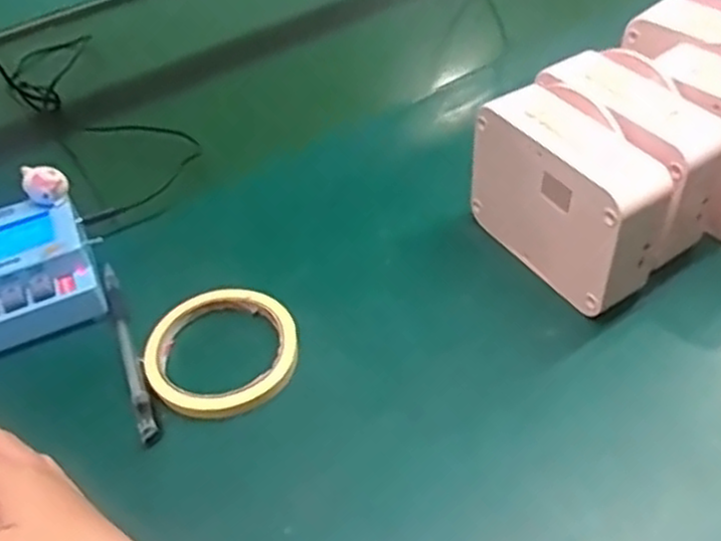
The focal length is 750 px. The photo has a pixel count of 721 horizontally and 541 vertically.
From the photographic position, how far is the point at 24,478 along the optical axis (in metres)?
0.335

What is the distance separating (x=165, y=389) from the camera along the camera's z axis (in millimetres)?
443

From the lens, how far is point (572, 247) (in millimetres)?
440

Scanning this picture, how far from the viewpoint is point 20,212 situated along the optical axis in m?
0.524

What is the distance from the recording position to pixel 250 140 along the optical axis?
792mm

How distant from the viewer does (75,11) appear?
859mm

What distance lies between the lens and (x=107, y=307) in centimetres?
49.7

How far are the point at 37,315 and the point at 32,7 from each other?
526 millimetres

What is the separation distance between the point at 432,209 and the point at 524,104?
4.67 inches

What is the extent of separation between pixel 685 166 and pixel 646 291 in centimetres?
8.9

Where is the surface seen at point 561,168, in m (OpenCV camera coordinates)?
(0.115, -0.058, 0.433)

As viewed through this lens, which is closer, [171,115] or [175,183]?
[175,183]

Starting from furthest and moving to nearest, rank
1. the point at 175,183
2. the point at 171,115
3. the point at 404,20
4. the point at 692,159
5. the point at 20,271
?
the point at 404,20 > the point at 171,115 > the point at 175,183 > the point at 20,271 > the point at 692,159

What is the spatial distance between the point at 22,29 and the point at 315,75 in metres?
0.321

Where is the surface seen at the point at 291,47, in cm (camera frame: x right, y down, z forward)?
(-7.0, -22.6, 78.6)

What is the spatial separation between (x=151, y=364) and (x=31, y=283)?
0.097 metres

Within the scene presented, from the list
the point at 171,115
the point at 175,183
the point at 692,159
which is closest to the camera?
the point at 692,159

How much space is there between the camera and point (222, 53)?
755 millimetres

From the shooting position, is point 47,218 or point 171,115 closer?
point 47,218

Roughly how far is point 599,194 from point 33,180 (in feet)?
1.189

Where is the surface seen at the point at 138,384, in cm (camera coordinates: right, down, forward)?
(-13.2, 6.8, 44.9)

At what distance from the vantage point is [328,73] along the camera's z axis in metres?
0.811
